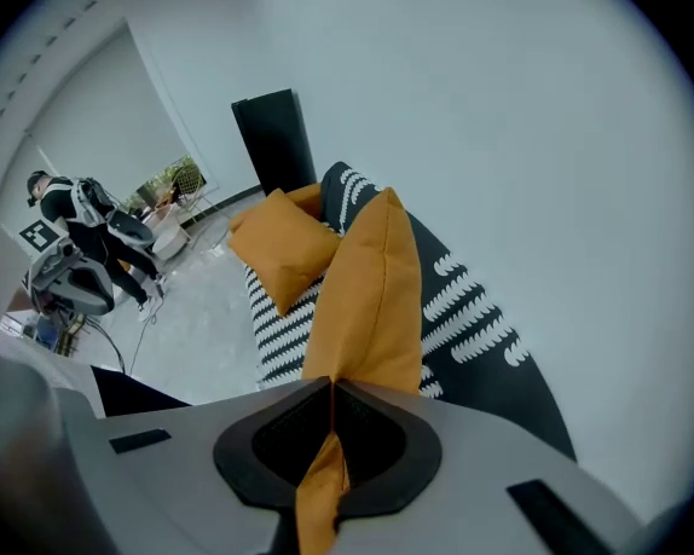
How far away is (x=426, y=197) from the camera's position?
45.0cm

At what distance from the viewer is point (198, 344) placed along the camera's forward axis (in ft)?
3.391

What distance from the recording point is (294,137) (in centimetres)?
108.3

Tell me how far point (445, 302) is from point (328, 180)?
79.3 centimetres

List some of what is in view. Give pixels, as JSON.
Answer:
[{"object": "cushion", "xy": [369, 298]}]

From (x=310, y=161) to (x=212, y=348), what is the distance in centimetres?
156.1

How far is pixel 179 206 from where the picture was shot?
1.612 meters

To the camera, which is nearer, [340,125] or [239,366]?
[340,125]

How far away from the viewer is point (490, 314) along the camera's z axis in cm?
34.0

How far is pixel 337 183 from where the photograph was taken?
2.624ft

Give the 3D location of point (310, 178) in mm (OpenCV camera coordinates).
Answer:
(-292, -818, 1385)

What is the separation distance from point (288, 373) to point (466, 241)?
639 mm

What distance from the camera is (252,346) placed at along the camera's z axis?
101.5 cm

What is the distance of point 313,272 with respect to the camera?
0.671 metres

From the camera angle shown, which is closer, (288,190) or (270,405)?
(270,405)

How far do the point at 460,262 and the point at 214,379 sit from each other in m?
1.402

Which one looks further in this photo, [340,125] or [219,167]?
[219,167]

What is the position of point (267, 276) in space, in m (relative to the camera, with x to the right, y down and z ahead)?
(-0.288, -0.007, 0.628)
